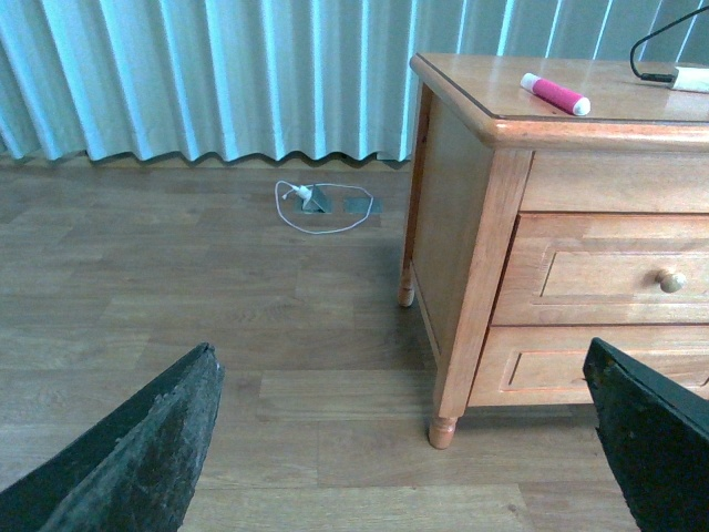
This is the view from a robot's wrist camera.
Camera view: the pink marker located at (555, 94) left or right of the gripper?
Right, as far as I can tell.
How far ahead along the tool axis is the pink marker located at (555, 94) from the TCP? (in mm)
Close to 377 mm.
